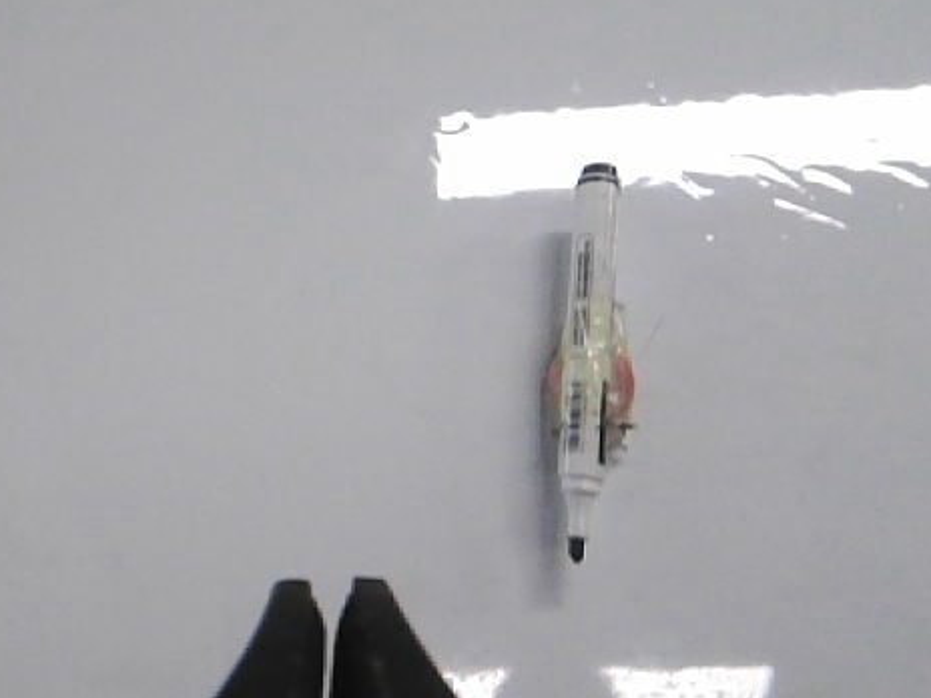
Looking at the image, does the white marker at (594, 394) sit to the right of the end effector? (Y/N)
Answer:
Y
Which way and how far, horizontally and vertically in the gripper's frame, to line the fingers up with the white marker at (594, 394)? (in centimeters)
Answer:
9.0 to the right, then 5.0 down
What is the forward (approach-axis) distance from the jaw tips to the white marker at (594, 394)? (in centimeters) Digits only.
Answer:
20.4
